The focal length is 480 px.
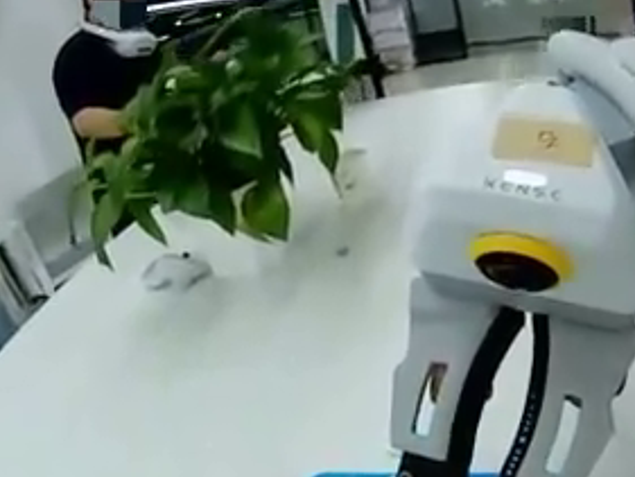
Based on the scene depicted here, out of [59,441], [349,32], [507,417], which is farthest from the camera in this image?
[349,32]

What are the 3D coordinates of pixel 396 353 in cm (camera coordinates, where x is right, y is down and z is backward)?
(7.1, 10.5, -42.1)

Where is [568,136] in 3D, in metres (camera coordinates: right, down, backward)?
(0.059, -0.027, -0.103)

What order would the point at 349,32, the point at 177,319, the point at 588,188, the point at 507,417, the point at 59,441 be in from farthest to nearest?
the point at 349,32 > the point at 177,319 > the point at 59,441 > the point at 507,417 > the point at 588,188

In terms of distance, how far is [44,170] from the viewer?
2.19 metres

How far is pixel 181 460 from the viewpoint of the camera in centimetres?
38.6

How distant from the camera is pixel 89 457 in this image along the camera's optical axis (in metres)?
0.43

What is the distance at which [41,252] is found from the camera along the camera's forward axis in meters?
2.14

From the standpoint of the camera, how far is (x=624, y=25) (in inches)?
188.61

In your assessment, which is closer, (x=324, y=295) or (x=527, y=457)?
(x=527, y=457)

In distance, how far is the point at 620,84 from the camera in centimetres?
10.0

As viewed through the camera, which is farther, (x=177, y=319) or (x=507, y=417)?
(x=177, y=319)

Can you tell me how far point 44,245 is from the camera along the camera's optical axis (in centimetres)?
214.0

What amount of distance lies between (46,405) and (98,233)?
0.25 meters

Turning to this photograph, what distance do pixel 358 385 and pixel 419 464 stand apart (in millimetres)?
259

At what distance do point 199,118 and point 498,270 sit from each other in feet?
1.53

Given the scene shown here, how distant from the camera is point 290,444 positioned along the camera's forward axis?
0.36 meters

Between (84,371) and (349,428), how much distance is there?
0.43 m

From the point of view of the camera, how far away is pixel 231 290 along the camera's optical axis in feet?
2.13

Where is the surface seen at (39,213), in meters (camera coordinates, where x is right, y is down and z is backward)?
(-1.431, -0.181, -2.137)

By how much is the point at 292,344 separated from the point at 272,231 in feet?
0.47

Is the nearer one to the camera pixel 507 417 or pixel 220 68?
pixel 507 417

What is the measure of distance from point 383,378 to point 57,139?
96.90 inches
